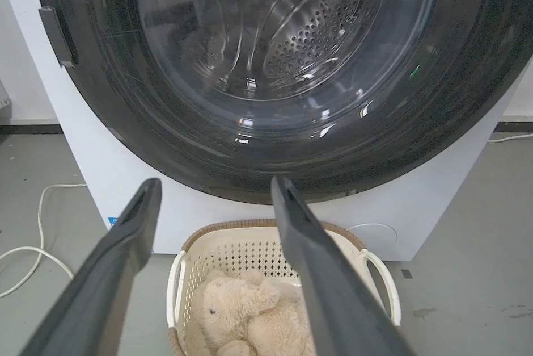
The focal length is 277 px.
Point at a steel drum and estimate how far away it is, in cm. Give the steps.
Pixel: (310, 51)
Endpoints: (186, 36), (364, 36)
Size in the image = 364 - 186 = 178 px
Physical size ~ 22.1 cm
Depth = focal length * physical size / size in the image = 277 * 22.1 / 178 = 34.4 cm
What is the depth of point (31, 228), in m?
0.690
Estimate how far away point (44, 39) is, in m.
0.322
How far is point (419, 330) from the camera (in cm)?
47.9
